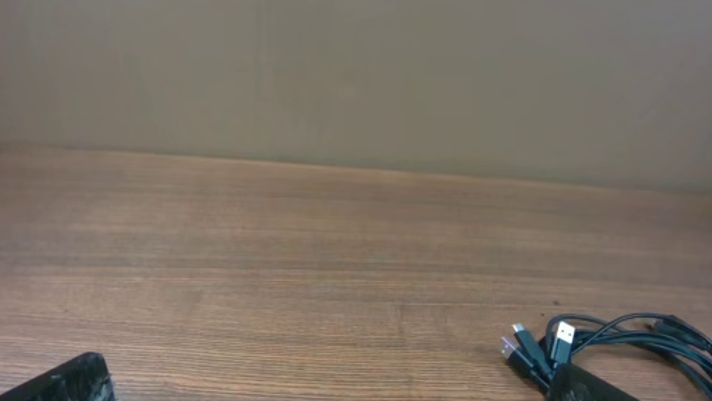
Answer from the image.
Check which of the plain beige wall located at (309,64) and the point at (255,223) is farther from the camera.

The plain beige wall located at (309,64), I'd say.

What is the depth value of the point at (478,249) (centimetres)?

That's 47.6 cm.

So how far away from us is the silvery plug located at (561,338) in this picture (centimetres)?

That's 32.6 cm.

